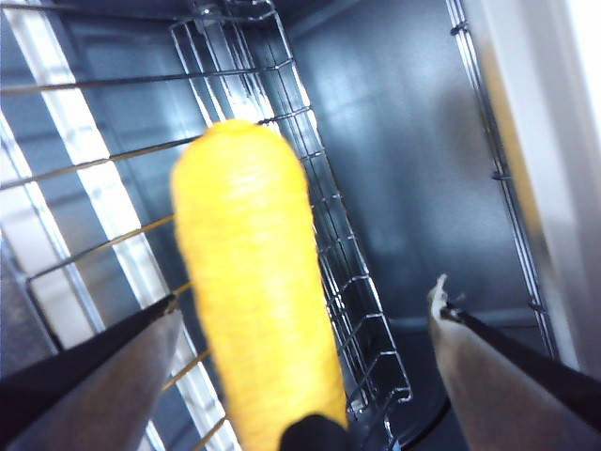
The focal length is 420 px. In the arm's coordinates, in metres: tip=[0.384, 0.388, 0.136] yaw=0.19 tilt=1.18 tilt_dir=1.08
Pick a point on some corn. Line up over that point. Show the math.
Corn: pixel (254, 301)
Where the gripper would land: (307, 305)
Error right in the image ≈ -0.024 m
Error up in the image ≈ -0.003 m
Image right, in the arm's axes = (cos(yaw), sin(yaw)) = (cos(0.19), sin(0.19)) = (0.982, 0.189)
Image up, in the arm's axes = (-sin(yaw), cos(yaw)) = (-0.189, 0.982)
Move = error right * image right + error up * image up = -0.024 * (0.982, 0.189) + (-0.003) * (-0.189, 0.982) = (-0.023, -0.007) m
Goal = tip + move = (0.384, 0.388) + (-0.023, -0.007) = (0.361, 0.381) m
Distance to move = sqrt((-0.023)^2 + (-0.007)^2) = 0.024 m
Lined up before moving (within 0.02 m)? 0.024 >= 0.02, so no
